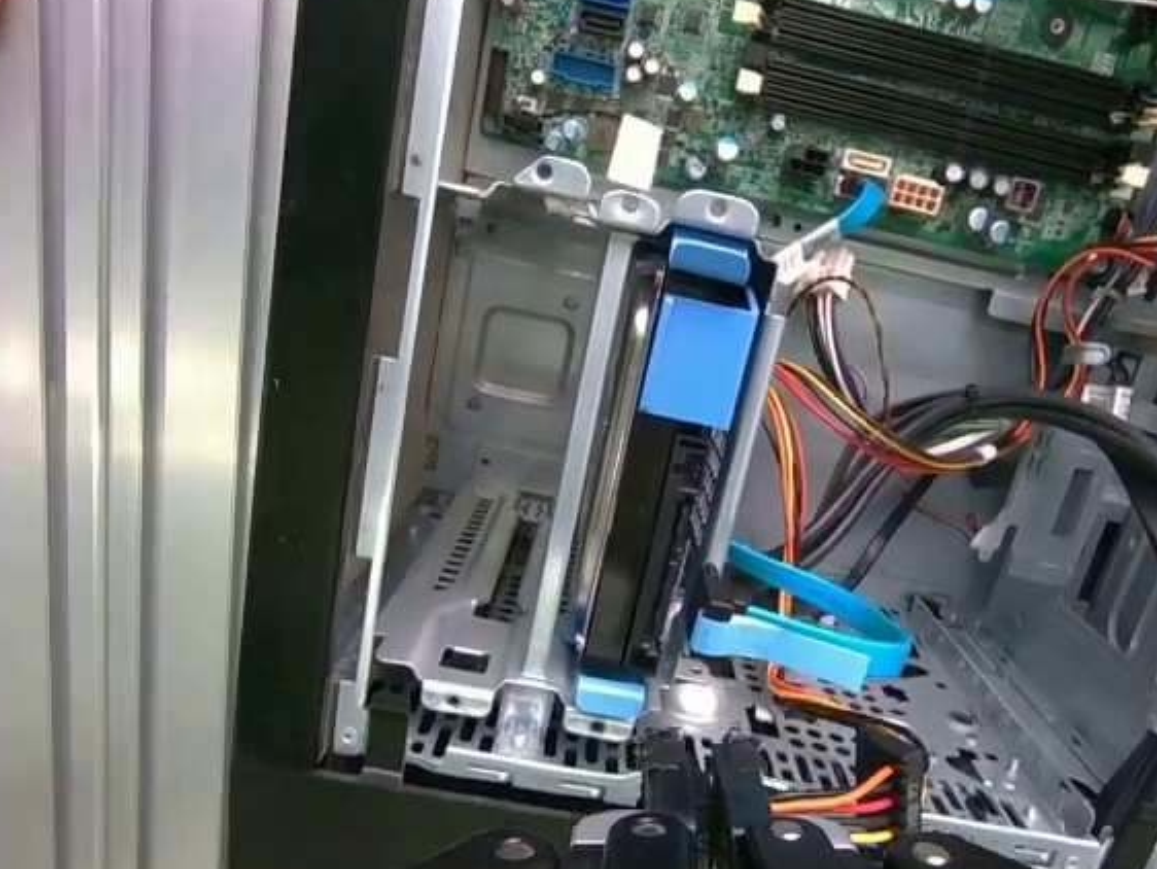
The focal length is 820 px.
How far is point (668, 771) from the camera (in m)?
0.14
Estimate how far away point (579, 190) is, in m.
0.17
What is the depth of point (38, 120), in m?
0.31
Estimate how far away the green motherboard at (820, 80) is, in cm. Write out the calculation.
Actual size: about 24.0 cm
Opposite edges: (498, 22), (1152, 141)
Apparent size = sqrt((1152 - 498)^2 + (141 - 22)^2) = 665 px
Depth = focal length * actual size / apparent size = 820 * 24.0 / 665 = 29.6 cm
